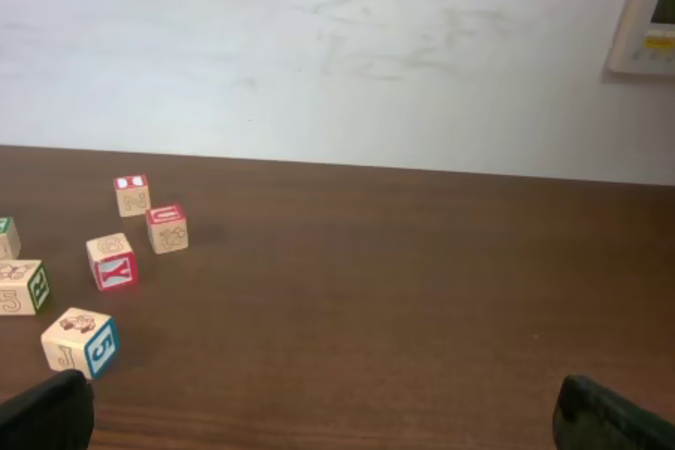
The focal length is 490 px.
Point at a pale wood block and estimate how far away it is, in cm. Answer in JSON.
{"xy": [15, 286], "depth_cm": 34.1}
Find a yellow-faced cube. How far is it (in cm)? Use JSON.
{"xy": [81, 341], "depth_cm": 29.3}
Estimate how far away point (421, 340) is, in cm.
36.0
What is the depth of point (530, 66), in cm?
56.1
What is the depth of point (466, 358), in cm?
34.6
